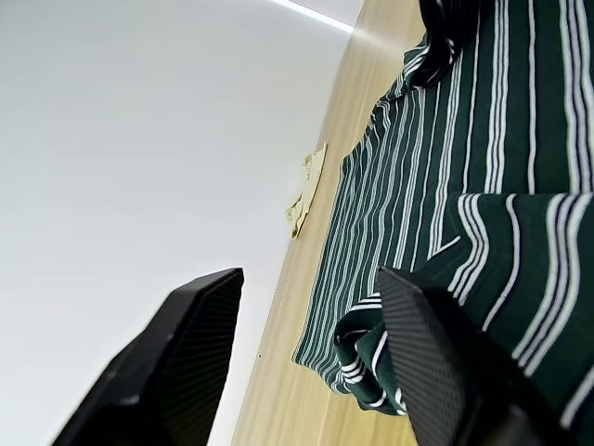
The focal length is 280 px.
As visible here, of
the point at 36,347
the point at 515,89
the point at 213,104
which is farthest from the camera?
the point at 213,104

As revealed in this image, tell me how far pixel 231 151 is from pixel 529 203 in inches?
28.17

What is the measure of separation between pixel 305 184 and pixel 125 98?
19.30 inches

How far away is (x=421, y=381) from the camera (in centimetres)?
6.9

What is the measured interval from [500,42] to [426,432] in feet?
0.675

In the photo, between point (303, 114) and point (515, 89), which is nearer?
point (515, 89)

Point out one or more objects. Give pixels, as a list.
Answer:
- pale scrap (305, 190)

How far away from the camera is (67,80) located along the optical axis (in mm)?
667

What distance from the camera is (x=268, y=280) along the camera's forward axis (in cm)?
70.5

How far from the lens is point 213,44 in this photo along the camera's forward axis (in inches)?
30.33

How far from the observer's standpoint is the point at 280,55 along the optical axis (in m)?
0.807

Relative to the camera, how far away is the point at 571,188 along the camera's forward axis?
0.105 meters

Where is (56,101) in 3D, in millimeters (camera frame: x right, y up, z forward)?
(-577, 330, 652)

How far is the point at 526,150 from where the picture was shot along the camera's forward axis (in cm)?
12.8

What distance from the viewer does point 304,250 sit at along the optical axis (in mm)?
536

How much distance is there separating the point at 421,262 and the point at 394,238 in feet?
0.154

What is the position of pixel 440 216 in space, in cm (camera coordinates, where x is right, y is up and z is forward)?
(8.4, 1.6, 17.1)
